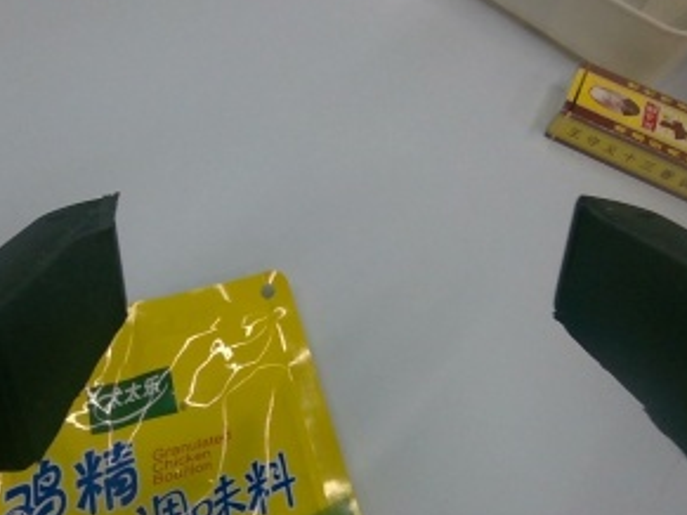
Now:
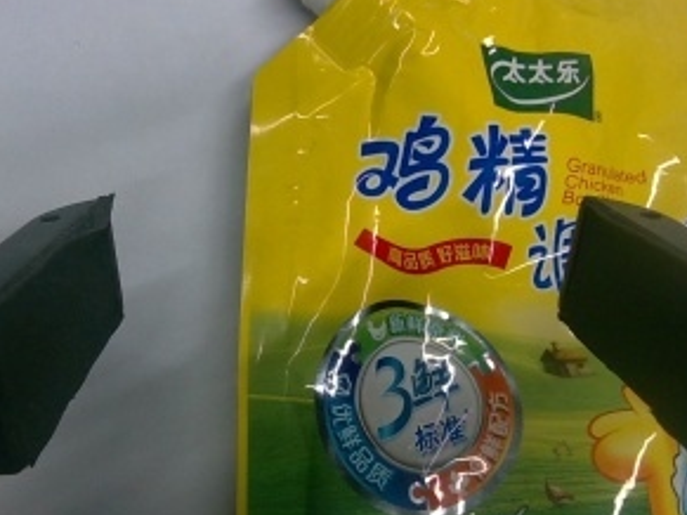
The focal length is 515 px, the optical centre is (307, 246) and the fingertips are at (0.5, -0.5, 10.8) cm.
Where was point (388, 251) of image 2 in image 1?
out of view
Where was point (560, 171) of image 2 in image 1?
[147, 463]
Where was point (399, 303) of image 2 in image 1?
out of view
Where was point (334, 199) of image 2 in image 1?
out of view
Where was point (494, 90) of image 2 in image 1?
[93, 422]
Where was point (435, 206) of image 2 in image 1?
out of view
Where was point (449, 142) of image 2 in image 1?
[61, 474]
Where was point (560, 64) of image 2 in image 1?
[146, 382]
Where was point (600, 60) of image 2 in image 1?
[180, 366]
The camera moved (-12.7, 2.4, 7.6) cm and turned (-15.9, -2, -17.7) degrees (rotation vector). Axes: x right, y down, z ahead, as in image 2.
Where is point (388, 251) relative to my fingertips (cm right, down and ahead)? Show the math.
Same point in image 1: out of view, so can't triangulate
Depth by eye ~ 11.3 cm
Right of the camera = (x - centre x) * depth / focal length = (388 - 307) * 11.3 / 515 = 1.8 cm
Down from the camera = (y - centre y) * depth / focal length = (251 - 246) * 11.3 / 515 = 0.1 cm
From the fingertips = (right, down, depth) - fingertips = (1.8, 0.1, 11.3) - (0.5, -0.5, 10.8) = (1.3, 0.6, 0.5) cm
Is that point where the fingertips would close? yes
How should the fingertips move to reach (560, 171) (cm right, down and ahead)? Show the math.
Same point in image 1: (147, 463)
Lens distortion: small
Without the rotation = (147, 463) rotated by (15.9, 2, 17.7) degrees = (142, 259)
Parallax in x = 142 - 560 = -418 px
Pixels from centre = 142 - 307 = -165 px
Depth = (focal length * move right - pixels from centre * move ahead) / parallax = (515 * (-12.7) - (-165) * 7.6) / (-418) = (-6540.5 - (-1254)) / (-418) = -5286.5 / (-418) = 12.6 cm
Right of the camera = (x - centre x) * depth / focal length = (560 - 307) * 12.6 / 515 = 6.2 cm
Down from the camera = (y - centre y) * depth / focal length = (171 - 246) * 12.6 / 515 = -1.8 cm
From the fingertips = (right, down, depth) - fingertips = (6.2, -1.8, 12.6) - (0.5, -0.5, 10.8) = (5.7, -1.3, 1.8) cm
Is that point where the fingertips would close? no
